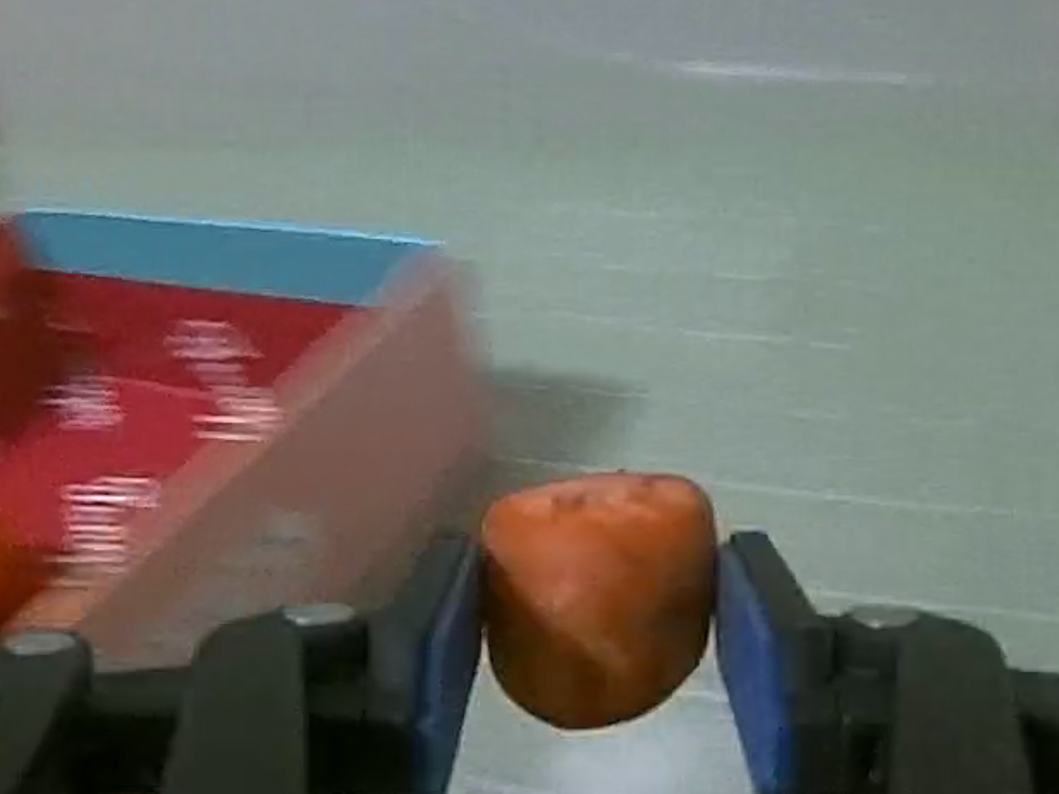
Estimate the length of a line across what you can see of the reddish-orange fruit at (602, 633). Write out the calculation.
True size: about 2.7 cm
Opposite edges: (597, 473), (605, 728)
Size in the image = sqrt((605 - 597)^2 + (728 - 473)^2) = 255 px
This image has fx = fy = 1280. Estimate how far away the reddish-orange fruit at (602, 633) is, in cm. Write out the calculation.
Depth = focal length * true size / size in the image = 1280 * 2.7 / 255 = 13.6 cm
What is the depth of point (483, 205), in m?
0.481
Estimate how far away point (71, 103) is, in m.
0.695
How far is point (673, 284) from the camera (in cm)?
39.8
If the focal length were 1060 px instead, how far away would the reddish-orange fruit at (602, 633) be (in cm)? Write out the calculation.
Depth = focal length * true size / size in the image = 1060 * 2.7 / 255 = 11.2 cm
